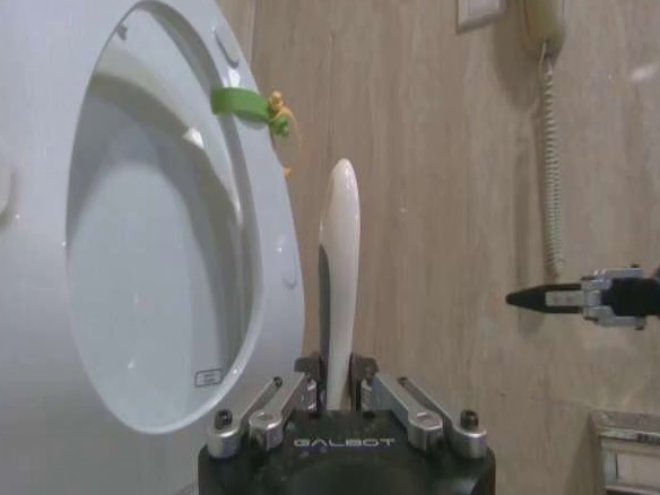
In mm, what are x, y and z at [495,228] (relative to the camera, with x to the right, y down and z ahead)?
(305, -26, 679)

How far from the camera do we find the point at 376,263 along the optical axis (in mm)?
773

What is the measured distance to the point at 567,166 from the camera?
643mm

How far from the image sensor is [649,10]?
24.56 inches

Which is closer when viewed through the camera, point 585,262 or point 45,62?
point 45,62

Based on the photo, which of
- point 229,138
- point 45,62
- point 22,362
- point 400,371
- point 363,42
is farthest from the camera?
point 363,42

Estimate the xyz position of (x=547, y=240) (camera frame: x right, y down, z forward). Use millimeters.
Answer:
(376, -9, 636)

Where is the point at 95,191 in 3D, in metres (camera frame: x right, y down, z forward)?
(-0.240, -0.043, 0.368)

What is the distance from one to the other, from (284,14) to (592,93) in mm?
680

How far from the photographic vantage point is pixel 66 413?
245 mm

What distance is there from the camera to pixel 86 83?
279mm

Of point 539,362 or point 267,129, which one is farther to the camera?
point 539,362

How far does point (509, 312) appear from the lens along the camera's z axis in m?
0.653

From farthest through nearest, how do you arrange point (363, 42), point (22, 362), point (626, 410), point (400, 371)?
point (363, 42) → point (400, 371) → point (626, 410) → point (22, 362)

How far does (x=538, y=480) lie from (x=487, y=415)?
10.3 cm

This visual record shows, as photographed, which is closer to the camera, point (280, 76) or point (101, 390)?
point (101, 390)

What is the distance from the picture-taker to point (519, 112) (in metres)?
0.685

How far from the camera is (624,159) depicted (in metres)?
0.611

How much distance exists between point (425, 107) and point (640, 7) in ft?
1.193

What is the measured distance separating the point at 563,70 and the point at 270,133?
54.3 centimetres

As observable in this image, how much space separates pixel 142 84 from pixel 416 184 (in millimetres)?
521

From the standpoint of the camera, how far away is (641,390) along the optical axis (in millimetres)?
561

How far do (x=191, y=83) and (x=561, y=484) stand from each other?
71.7cm
